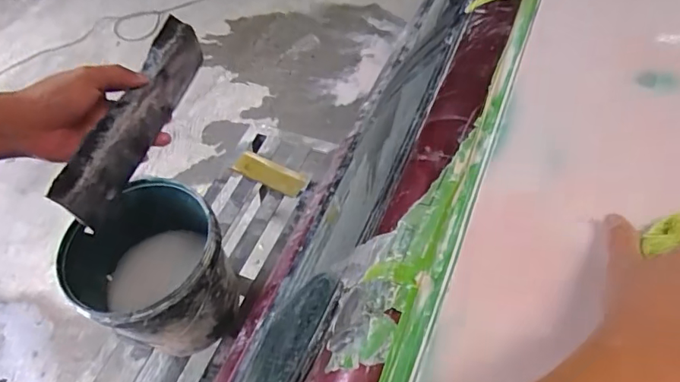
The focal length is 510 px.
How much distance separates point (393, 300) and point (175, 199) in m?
0.759

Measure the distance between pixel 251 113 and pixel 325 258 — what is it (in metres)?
1.640

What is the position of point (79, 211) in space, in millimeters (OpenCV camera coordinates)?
(-236, 19, 464)

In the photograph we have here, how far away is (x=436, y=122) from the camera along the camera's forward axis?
1.812 feet

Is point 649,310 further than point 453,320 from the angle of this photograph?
No

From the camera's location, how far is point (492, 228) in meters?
0.457

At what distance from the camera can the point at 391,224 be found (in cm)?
48.9

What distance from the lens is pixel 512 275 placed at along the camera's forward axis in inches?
16.60

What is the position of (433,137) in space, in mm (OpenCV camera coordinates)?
(99, -57, 536)

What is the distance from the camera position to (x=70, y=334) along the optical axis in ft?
5.761

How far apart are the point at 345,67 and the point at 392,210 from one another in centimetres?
207.9

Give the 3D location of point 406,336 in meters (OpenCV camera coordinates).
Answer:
(0.054, 0.118, 0.410)

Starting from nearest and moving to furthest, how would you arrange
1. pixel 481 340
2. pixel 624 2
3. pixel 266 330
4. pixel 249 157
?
1. pixel 481 340
2. pixel 624 2
3. pixel 266 330
4. pixel 249 157

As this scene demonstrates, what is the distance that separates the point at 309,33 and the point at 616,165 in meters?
2.190

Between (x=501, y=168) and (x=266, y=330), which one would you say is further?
(x=266, y=330)

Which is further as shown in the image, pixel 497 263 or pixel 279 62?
pixel 279 62

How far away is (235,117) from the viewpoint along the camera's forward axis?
239.5 centimetres

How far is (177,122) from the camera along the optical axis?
2.315 m

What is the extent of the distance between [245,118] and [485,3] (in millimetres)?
1849

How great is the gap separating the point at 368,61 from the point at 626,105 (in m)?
2.246

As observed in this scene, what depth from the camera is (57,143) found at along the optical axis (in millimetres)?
466

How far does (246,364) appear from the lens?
2.742 ft

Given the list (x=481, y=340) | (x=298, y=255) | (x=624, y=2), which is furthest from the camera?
(x=298, y=255)
